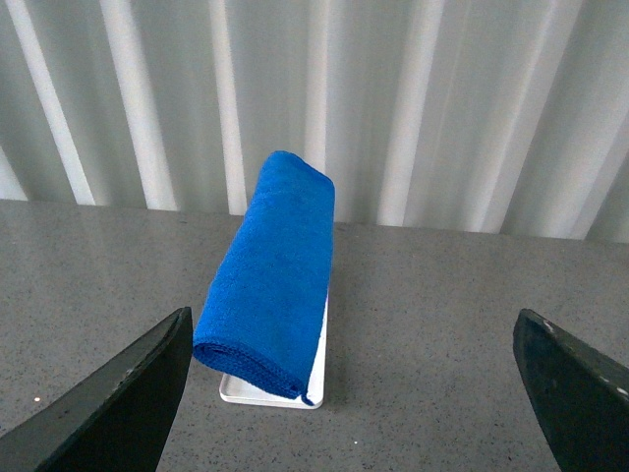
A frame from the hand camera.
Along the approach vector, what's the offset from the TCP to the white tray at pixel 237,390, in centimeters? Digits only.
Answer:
19.3
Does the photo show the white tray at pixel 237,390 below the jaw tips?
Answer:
yes
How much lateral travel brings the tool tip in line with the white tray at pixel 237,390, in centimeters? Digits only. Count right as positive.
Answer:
-8.7
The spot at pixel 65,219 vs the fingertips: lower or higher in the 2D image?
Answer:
higher
